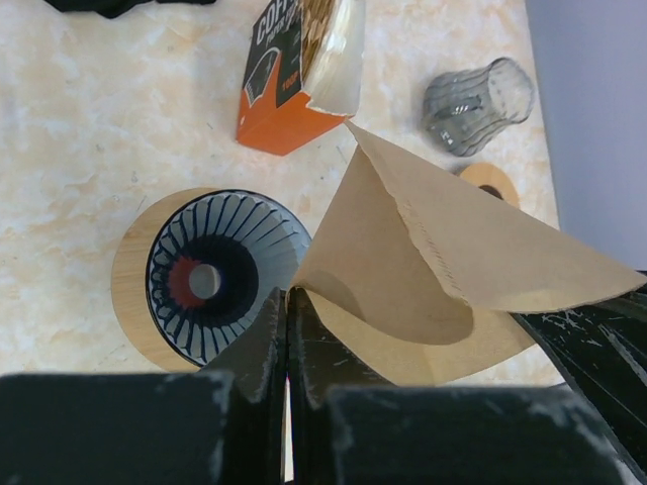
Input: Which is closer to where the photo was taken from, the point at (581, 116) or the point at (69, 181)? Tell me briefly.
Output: The point at (69, 181), I think.
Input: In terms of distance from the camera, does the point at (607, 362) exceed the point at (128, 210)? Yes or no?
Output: No
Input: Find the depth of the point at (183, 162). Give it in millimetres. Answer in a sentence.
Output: The point at (183, 162) sits about 410 mm away.
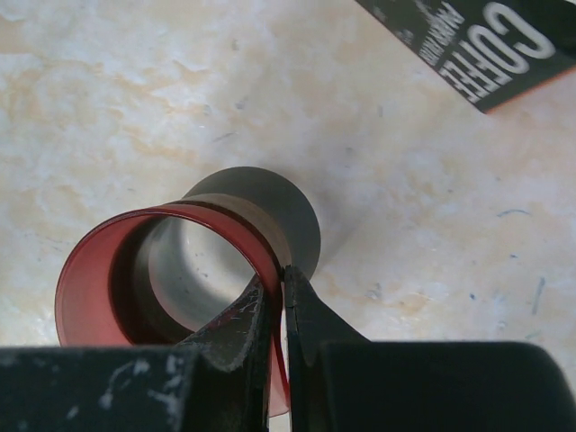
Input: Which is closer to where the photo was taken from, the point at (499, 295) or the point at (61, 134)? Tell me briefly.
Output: The point at (499, 295), I think.
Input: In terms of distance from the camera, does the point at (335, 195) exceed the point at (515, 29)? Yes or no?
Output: Yes
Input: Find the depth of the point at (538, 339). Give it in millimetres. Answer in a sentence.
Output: The point at (538, 339) sits about 243 mm away.
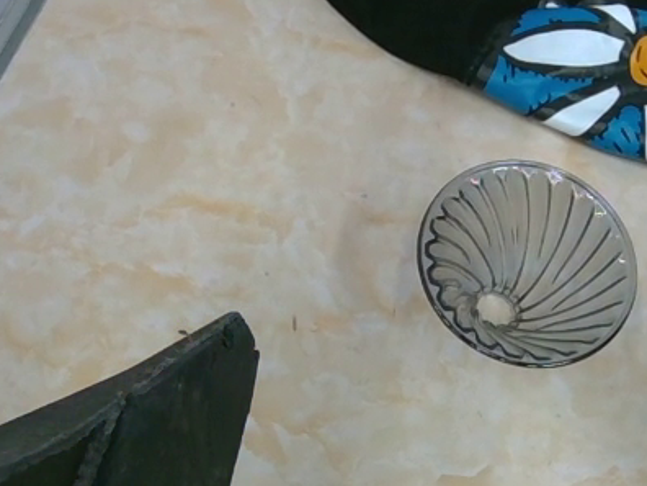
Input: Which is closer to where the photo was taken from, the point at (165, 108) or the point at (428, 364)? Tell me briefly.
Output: The point at (428, 364), I think.
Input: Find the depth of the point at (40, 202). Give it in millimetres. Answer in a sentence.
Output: The point at (40, 202) sits about 437 mm away.
